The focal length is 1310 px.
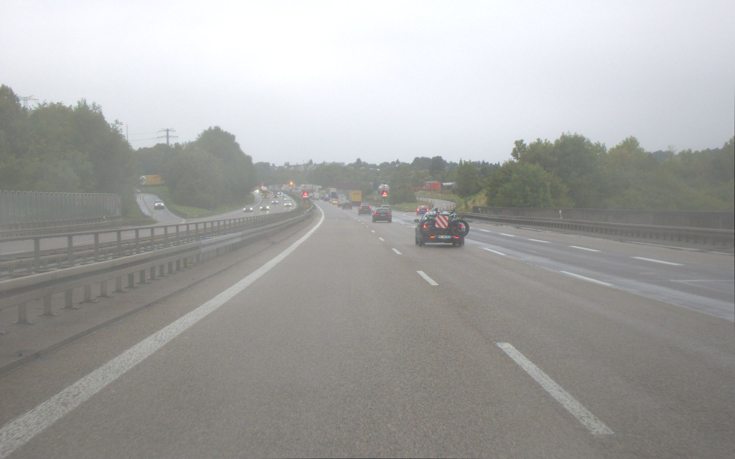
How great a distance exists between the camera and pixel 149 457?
825cm

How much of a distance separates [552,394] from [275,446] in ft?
11.3

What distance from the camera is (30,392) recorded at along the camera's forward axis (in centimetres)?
1125

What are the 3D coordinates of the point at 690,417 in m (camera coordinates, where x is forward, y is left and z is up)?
(10.07, -2.49, -1.47)

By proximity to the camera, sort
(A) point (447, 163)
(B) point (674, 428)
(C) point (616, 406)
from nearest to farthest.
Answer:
(B) point (674, 428)
(C) point (616, 406)
(A) point (447, 163)

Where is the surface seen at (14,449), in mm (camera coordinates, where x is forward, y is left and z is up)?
(8514, 2276, -1451)

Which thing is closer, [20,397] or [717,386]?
[20,397]

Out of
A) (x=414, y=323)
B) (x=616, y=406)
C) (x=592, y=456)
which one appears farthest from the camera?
(x=414, y=323)

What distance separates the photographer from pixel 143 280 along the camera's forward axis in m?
24.2

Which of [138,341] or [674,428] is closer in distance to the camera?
[674,428]

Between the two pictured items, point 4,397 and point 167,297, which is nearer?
point 4,397

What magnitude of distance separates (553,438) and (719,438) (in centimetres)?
113

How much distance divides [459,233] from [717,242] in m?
10.6

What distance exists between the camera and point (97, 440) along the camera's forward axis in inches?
354

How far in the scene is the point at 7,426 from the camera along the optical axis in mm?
9444

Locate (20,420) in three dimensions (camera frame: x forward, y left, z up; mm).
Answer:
(9697, 2545, -1436)

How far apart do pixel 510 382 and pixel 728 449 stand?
3.45 metres

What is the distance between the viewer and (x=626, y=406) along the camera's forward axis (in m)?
10.7

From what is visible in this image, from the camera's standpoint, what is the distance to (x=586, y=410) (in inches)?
408

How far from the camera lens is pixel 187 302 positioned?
22499 mm

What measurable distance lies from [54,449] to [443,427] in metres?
2.83

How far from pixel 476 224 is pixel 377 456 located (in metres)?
42.8

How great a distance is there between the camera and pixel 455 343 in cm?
1554
